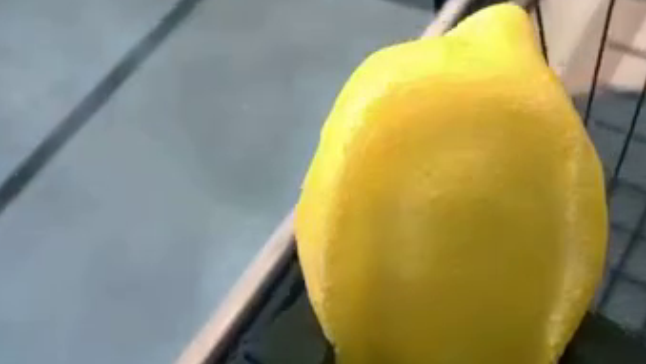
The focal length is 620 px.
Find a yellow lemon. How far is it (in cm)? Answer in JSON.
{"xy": [452, 235], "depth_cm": 8.0}
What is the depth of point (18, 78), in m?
1.851
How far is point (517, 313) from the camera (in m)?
0.082
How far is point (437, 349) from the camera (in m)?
0.084
